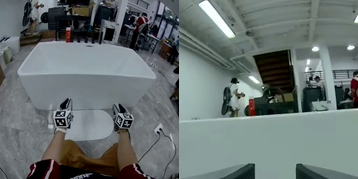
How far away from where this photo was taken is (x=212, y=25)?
8.180 ft

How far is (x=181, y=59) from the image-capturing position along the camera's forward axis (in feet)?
7.982

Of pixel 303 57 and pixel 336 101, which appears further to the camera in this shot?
pixel 303 57

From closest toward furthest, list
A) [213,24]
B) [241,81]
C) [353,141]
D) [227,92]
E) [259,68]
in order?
[353,141]
[213,24]
[227,92]
[259,68]
[241,81]

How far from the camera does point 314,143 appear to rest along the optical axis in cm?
29.5

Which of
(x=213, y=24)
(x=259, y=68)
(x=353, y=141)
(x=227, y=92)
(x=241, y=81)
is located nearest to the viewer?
(x=353, y=141)

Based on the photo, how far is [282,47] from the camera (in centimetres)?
339.6

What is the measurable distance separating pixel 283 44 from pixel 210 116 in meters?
3.123

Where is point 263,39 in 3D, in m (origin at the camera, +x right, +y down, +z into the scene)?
(-0.166, -1.524, 3.305)

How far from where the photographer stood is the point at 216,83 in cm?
367.1

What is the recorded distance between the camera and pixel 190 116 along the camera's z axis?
240.6cm

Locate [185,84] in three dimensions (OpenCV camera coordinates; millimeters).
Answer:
(-2099, -202, 2481)

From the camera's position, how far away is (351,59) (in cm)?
438.7

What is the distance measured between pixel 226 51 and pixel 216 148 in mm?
3872

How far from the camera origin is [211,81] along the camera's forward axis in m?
3.443

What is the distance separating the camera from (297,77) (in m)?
3.174

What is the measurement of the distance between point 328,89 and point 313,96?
1.592 feet

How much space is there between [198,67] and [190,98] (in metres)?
0.953

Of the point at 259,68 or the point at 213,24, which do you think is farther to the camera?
the point at 259,68

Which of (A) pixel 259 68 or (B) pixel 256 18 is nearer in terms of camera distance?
(B) pixel 256 18

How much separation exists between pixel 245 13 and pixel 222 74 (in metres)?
2.410

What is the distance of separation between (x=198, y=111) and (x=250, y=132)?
119.57 inches

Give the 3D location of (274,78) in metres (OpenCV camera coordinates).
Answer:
(0.231, -0.445, 4.497)
